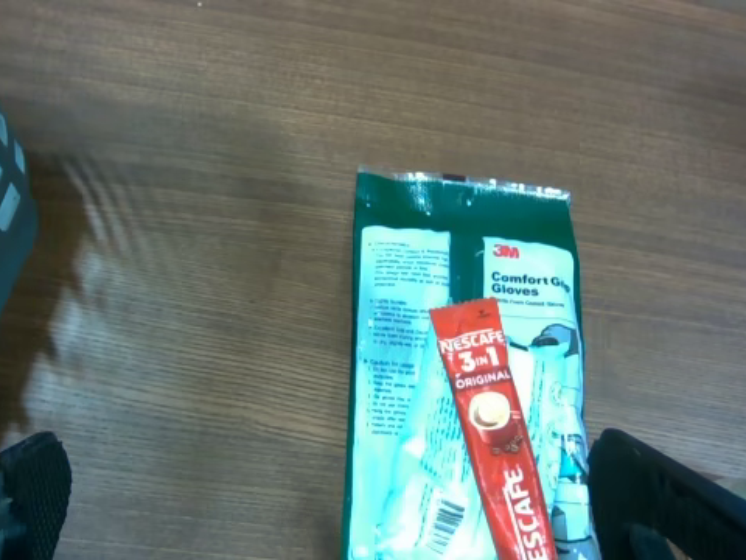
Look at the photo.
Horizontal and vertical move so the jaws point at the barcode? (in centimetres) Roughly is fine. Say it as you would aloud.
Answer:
Five centimetres to the right, twelve centimetres down.
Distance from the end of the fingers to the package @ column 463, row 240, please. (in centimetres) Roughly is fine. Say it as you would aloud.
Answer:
Twenty-two centimetres.
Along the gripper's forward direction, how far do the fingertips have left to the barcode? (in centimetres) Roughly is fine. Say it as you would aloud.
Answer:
Eight centimetres.
